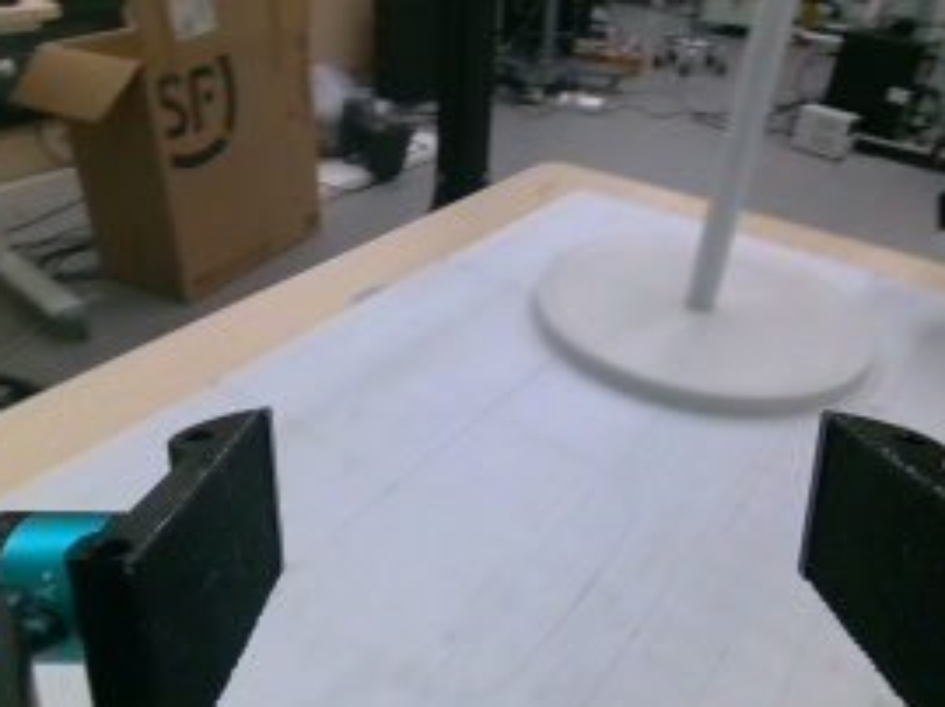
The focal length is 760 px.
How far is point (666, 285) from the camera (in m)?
0.498
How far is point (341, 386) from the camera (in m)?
0.408
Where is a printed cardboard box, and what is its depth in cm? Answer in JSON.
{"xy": [176, 92], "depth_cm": 153.2}
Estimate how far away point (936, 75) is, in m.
2.637
